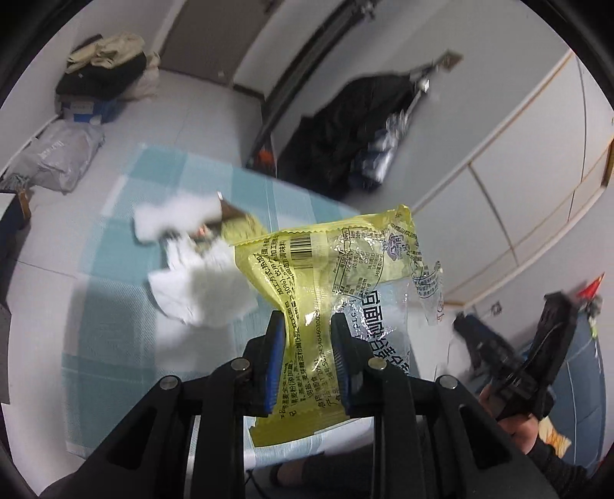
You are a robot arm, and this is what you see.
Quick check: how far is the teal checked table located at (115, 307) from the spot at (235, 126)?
Roughly 60.1 inches.

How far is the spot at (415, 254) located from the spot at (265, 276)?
3.3 inches or so.

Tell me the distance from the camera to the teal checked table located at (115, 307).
Maybe 6.5 inches.

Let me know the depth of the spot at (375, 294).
I'd say 4.9 inches.

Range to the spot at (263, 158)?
I'd say 43.1 inches.

